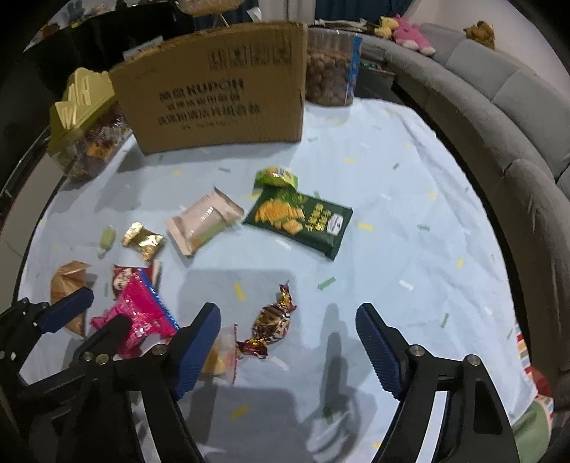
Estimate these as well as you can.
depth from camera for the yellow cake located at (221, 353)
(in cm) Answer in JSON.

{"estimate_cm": 13.4}

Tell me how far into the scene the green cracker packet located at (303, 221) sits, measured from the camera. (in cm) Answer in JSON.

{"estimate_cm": 18.2}

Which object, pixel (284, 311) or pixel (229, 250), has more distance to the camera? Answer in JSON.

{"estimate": "pixel (229, 250)"}

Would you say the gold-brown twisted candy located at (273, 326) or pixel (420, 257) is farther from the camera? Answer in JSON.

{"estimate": "pixel (420, 257)"}

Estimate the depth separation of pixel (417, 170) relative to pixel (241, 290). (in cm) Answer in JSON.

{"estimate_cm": 7.2}

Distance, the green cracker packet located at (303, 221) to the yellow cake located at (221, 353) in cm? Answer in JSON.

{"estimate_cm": 12.1}

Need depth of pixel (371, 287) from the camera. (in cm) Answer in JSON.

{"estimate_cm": 16.4}

